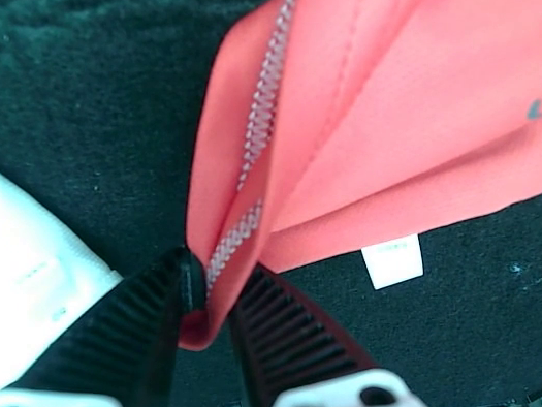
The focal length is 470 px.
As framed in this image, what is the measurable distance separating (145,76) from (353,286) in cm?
12.1

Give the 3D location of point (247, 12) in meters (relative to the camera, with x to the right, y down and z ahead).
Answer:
(-0.006, -0.046, 0.112)

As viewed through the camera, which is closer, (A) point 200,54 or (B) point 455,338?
(A) point 200,54

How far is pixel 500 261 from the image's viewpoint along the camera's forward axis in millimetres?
195

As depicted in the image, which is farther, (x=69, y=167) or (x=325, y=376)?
(x=69, y=167)

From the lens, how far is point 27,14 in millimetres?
107

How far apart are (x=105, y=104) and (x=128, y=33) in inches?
0.84

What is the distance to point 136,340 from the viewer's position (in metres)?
0.094

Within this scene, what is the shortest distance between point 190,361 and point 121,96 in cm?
12.3

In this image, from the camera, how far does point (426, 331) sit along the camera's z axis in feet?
0.735

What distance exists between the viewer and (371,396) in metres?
0.081

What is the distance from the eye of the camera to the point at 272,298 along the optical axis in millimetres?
111

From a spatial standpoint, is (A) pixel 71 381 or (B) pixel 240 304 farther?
(B) pixel 240 304

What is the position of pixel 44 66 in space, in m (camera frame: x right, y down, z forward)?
(-0.057, -0.035, 0.115)

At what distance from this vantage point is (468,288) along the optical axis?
205mm

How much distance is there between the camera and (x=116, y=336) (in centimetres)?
9.4
